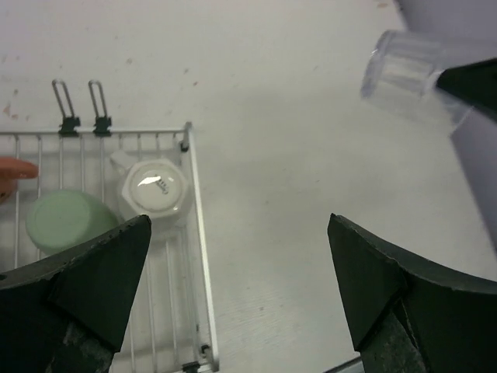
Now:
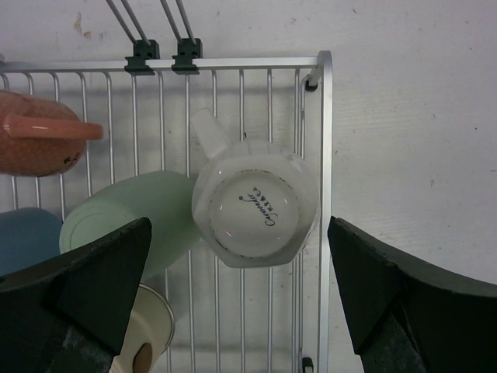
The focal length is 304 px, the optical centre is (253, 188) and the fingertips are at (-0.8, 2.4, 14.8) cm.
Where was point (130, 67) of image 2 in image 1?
[63, 131]
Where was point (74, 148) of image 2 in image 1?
[9, 186]
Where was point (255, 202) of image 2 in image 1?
[157, 182]
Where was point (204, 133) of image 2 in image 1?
[120, 158]
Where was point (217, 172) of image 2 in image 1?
[135, 167]
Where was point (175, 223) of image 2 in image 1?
[105, 224]
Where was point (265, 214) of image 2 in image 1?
[163, 188]
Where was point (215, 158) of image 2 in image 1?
[131, 166]
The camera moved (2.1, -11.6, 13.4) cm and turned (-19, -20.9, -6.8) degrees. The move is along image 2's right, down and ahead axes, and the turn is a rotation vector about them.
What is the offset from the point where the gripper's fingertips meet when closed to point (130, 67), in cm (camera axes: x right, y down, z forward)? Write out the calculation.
Same point in image 1: (63, 131)
Lens distortion: small
Corrected for the turn = (63, 131) rotated by (19, 20.9, 6.8) degrees = (193, 16)
Disparity in x = 193 − 130 = 63 px
Pixels from centre = 193 − 253 = -60 px
Depth = (focal length × move right − pixels from centre × move ahead) / disparity = (304 × 2.1 − (-60) × 13.4) / 63 = (638.4 − (-804)) / 63 = 1442.4 / 63 = 22.9 cm
Right of the camera = (x − centre x) × depth / focal length = (130 − 253) × 22.9 / 304 = -9.3 cm
Down from the camera = (y − centre y) × depth / focal length = (67 − 188) × 22.9 / 304 = -9.1 cm
From the fingertips = (right, down, depth) − fingertips = (-9.3, -9.1, 22.9) − (-0.8, 2.4, 14.8) = (-8.5, -11.5, 8.1) cm
Would the fingertips close on that exact spot? no
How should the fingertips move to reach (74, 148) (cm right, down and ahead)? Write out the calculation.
Same point in image 1: (9, 186)
Lens distortion: small
Corrected for the turn = (9, 186) rotated by (19, 20.9, 6.8) degrees = (153, 71)
Disparity in x = 153 − 74 = 79 px
Pixels from centre = 153 − 253 = -100 px
Depth = (focal length × move right − pixels from centre × move ahead) / disparity = (304 × 2.1 − (-100) × 13.4) / 79 = (638.4 − (-1340)) / 79 = 1978.4 / 79 = 25.0 cm
Right of the camera ≈ -14.8 cm
Down from the camera ≈ -3.4 cm
From the fingertips = (right, down, depth) − fingertips = (-14.8, -3.4, 25.0) − (-0.8, 2.4, 14.8) = (-14.0, -5.8, 10.2) cm
Would the fingertips close on that exact spot? no
